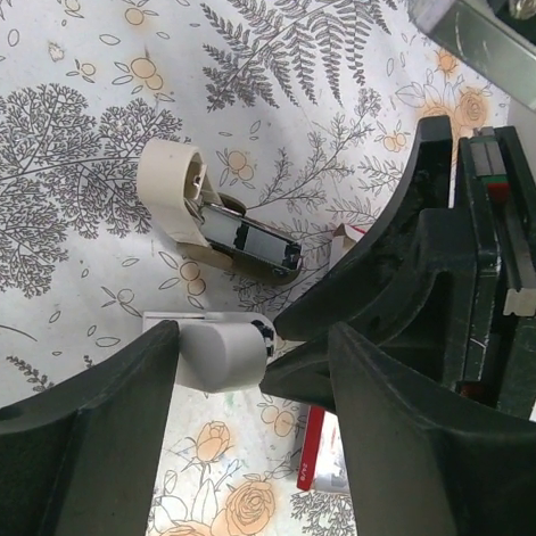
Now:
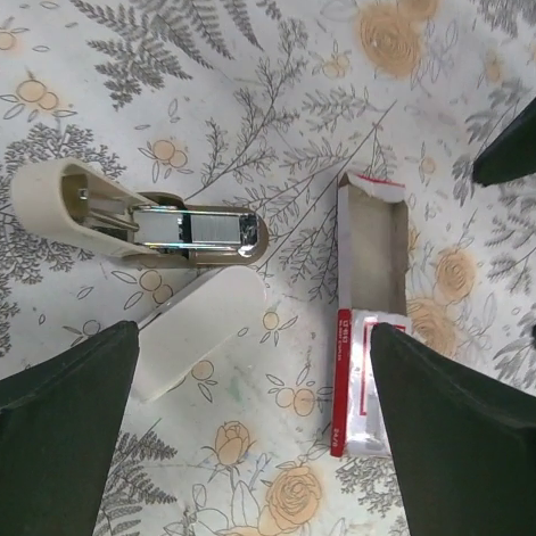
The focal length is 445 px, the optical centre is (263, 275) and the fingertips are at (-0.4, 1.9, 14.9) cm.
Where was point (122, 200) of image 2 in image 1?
[203, 194]
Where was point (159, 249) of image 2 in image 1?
[215, 247]
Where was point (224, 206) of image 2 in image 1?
[272, 227]
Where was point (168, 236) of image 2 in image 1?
[226, 237]
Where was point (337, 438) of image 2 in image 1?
[305, 473]
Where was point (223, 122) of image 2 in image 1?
[292, 155]
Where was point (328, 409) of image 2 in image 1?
[301, 436]
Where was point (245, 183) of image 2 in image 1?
[294, 214]
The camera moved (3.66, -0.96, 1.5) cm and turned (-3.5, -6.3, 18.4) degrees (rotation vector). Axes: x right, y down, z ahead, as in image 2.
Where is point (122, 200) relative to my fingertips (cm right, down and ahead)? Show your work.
Same point in image 1: (203, 194)
Lens distortion: small
With the camera's turn undone = (203, 194) rotated by (3.5, 6.3, -18.4) degrees = (224, 183)
Parallax in x = 224 - 122 = 102 px
Pixels from centre = 224 - 263 = -39 px
Depth = (focal length × move right - pixels from centre × move ahead) / parallax = (445 × 3.66 - (-39) × 1.5) / 102 = (1628.7 - (-58.5)) / 102 = 1687.2 / 102 = 16.5 cm
Right of the camera = (x - centre x) × depth / focal length = (122 - 263) × 16.5 / 445 = -5.2 cm
Down from the camera = (y - centre y) × depth / focal length = (200 - 275) × 16.5 / 445 = -2.8 cm
Offset = (right, down, depth) - fingertips = (-5.2, -2.8, 16.5) - (-0.4, 1.9, 14.9) = (-4.8, -4.7, 1.6) cm
Between the fingers? no
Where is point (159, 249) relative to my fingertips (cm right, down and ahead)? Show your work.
Same point in image 1: (215, 247)
Lens distortion: small
With the camera's turn undone = (215, 247) rotated by (3.5, 6.3, -18.4) degrees = (252, 229)
Parallax in x = 252 - 159 = 93 px
Pixels from centre = 252 - 263 = -11 px
Depth = (focal length × move right - pixels from centre × move ahead) / parallax = (445 × 3.66 - (-11) × 1.5) / 93 = (1628.7 - (-16.5)) / 93 = 1645.2 / 93 = 17.7 cm
Right of the camera = (x - centre x) × depth / focal length = (159 - 263) × 17.7 / 445 = -4.1 cm
Down from the camera = (y - centre y) × depth / focal length = (249 - 275) × 17.7 / 445 = -1.0 cm
Offset = (right, down, depth) - fingertips = (-4.1, -1.0, 17.7) - (-0.4, 1.9, 14.9) = (-3.7, -2.9, 2.8) cm
Between the fingers? no
